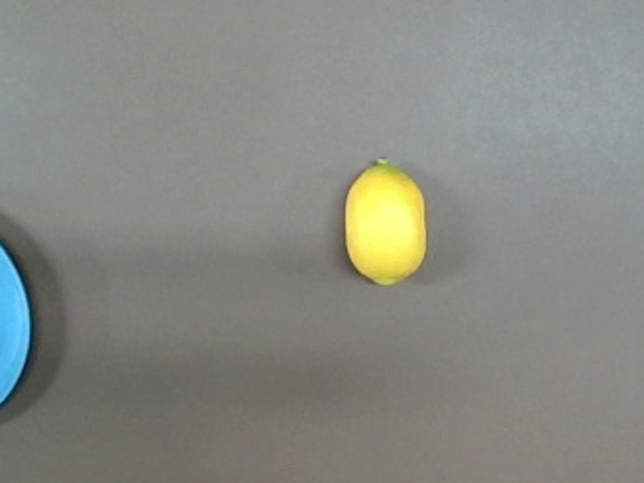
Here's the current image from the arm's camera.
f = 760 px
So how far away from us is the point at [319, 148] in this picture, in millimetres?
600 millimetres or so.
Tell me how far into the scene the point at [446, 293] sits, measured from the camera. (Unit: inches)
It's roughly 23.6 inches from the lens.
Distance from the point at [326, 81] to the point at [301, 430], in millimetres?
Straight line: 282 millimetres.
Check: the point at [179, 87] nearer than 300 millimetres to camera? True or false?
False
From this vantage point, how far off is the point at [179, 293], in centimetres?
It's roughly 62.9 centimetres from the lens.
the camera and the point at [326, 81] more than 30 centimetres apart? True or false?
True
